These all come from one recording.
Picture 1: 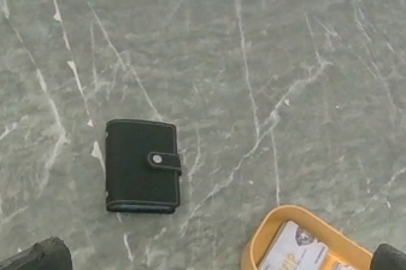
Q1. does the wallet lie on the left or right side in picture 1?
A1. left

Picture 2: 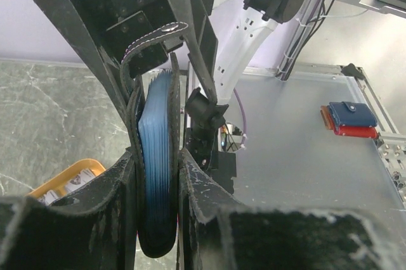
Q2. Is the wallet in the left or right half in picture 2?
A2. right

